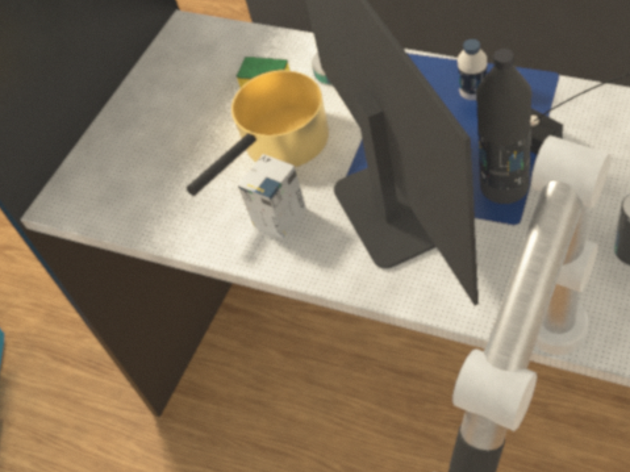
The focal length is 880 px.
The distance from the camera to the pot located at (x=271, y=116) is 1.8 m.
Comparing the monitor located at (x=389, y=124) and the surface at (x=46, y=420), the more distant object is the surface at (x=46, y=420).
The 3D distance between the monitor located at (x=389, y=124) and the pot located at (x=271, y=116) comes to 0.5 m.
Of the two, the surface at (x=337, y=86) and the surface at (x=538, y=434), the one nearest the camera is the surface at (x=337, y=86).
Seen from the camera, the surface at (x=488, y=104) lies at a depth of 1.4 m.
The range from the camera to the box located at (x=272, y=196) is 1.5 m.
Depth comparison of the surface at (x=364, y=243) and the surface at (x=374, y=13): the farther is the surface at (x=364, y=243).
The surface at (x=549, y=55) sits 2.0 m from the camera.
